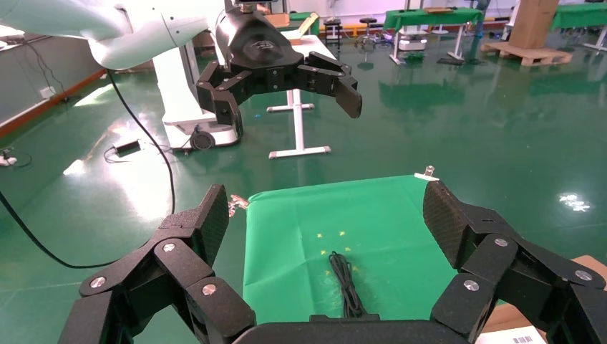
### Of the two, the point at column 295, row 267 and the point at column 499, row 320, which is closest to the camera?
The point at column 499, row 320

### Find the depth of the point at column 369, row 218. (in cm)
86.1 cm

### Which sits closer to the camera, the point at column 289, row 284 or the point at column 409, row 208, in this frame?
The point at column 289, row 284

